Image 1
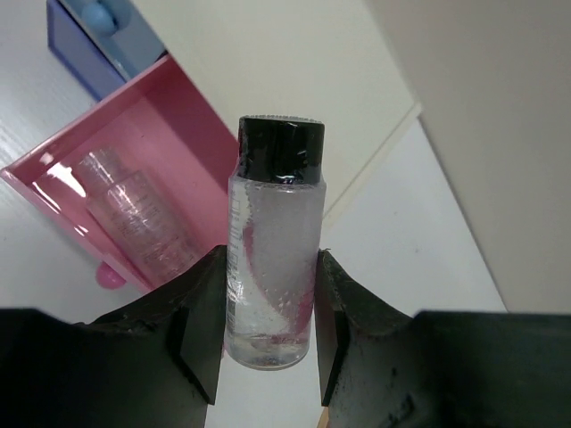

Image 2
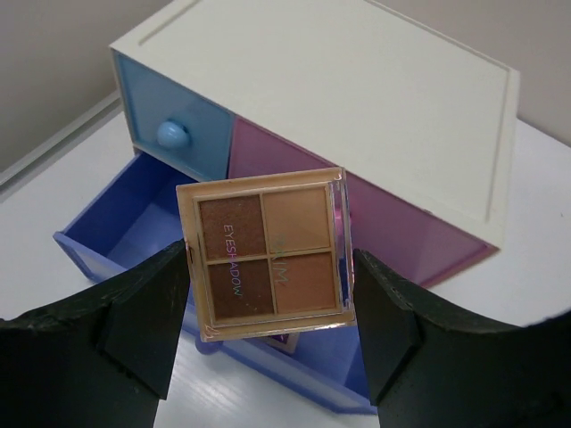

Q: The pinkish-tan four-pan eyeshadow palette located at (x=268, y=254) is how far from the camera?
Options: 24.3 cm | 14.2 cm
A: 14.2 cm
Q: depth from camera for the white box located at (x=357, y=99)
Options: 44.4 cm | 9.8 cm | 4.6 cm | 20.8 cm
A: 20.8 cm
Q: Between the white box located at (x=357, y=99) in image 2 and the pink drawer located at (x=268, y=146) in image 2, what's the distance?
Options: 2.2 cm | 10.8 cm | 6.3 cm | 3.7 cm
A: 6.3 cm
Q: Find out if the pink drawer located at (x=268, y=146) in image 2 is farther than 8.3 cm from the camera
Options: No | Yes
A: Yes
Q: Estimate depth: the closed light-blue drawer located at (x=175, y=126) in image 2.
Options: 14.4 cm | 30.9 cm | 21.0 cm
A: 21.0 cm
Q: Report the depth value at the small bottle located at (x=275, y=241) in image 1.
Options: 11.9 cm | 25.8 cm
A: 11.9 cm
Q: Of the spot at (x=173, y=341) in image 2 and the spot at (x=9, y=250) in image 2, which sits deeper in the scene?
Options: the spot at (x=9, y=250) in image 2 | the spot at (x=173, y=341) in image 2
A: the spot at (x=9, y=250) in image 2
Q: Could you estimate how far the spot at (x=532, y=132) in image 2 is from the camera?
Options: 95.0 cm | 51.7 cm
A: 51.7 cm
